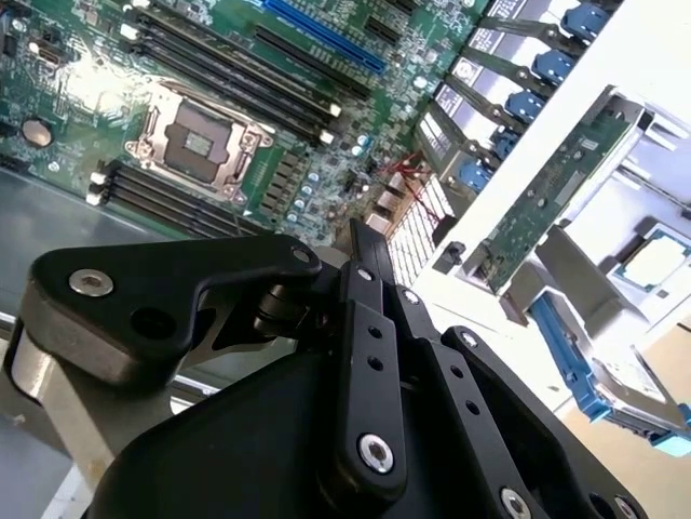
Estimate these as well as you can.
In camera coordinates, pixel (582, 470) has a depth of 82 mm.
A straight line from pixel (312, 195) to pixel (629, 317) would be 242 mm long.
The vector from pixel (245, 162) to pixel (243, 194) has a length of 28 mm.
Between pixel (171, 371) and pixel (312, 195), the object deeper in the scene is pixel (312, 195).
